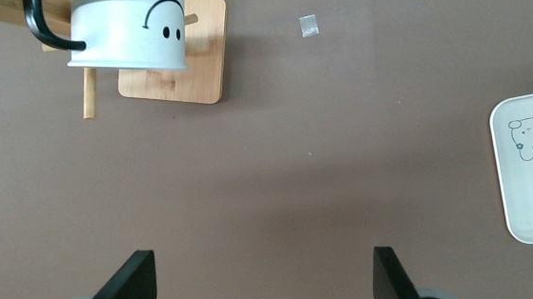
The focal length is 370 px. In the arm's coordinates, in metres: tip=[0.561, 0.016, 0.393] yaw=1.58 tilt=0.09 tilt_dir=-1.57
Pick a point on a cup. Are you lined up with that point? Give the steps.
Cup: pixel (130, 13)
Where the gripper would land: (306, 135)
Error right in the image ≈ -0.103 m
Error up in the image ≈ 0.127 m
Image right, in the arm's axes = (cos(yaw), sin(yaw)) = (cos(1.58), sin(1.58)) = (-0.009, 1.000)
Image up, in the arm's axes = (-sin(yaw), cos(yaw)) = (-1.000, -0.009)
Move = error right × image right + error up × image up = -0.103 × (-0.009, 1.000) + 0.127 × (-1.000, -0.009) = (-0.126, -0.104) m
New position = tip + move = (0.561, 0.016) + (-0.126, -0.104) = (0.435, -0.088) m
Length of the move = √((-0.126)² + (-0.104)²) = 0.163 m
Lined up (within 0.02 m)? 0.163 ≥ 0.02, so no
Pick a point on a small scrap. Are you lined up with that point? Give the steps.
Small scrap: pixel (310, 27)
Where the gripper would land: (306, 135)
Error right in the image ≈ 0.008 m
Error up in the image ≈ 0.161 m
Image right, in the arm's axes = (cos(yaw), sin(yaw)) = (cos(1.58), sin(1.58)) = (-0.009, 1.000)
Image up, in the arm's axes = (-sin(yaw), cos(yaw)) = (-1.000, -0.009)
Move = error right × image right + error up × image up = 0.008 × (-0.009, 1.000) + 0.161 × (-1.000, -0.009) = (-0.161, 0.007) m
New position = tip + move = (0.561, 0.016) + (-0.161, 0.007) = (0.400, 0.023) m
Length of the move = √((-0.161)² + 0.007²) = 0.161 m
Lined up (within 0.02 m)? 0.161 ≥ 0.02, so no
